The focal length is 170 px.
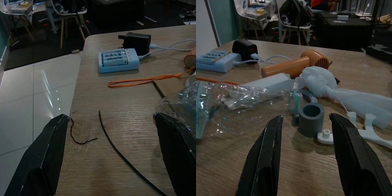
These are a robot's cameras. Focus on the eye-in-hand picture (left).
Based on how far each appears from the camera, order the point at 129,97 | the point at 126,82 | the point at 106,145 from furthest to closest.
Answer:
the point at 126,82
the point at 129,97
the point at 106,145

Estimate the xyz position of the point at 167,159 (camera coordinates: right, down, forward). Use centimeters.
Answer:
(3.8, 3.3, 8.8)

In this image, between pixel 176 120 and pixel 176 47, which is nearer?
pixel 176 120

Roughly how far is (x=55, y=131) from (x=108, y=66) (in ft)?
0.85

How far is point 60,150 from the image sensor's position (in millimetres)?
93

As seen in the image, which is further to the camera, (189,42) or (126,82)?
(189,42)

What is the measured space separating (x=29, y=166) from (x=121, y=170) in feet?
0.46

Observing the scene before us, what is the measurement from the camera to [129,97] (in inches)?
10.75

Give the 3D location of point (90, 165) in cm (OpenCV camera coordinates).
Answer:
(-0.8, 7.9, 19.3)

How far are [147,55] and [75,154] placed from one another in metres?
0.26

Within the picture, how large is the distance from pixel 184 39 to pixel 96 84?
0.880 ft

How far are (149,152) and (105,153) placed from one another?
5.1cm

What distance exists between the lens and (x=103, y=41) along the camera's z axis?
45.7 cm

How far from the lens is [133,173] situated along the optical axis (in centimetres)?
18.0

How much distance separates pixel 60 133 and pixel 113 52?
0.29 m

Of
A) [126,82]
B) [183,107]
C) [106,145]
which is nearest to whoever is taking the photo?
[183,107]

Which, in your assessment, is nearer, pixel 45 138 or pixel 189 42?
pixel 45 138

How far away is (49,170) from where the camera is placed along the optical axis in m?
0.07

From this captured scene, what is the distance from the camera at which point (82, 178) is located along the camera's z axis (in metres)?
0.18

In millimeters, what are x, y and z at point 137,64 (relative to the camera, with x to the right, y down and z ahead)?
(79, -65, 324)

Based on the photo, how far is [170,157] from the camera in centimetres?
8.5

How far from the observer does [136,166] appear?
18.5 centimetres

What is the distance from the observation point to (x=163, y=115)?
0.332ft
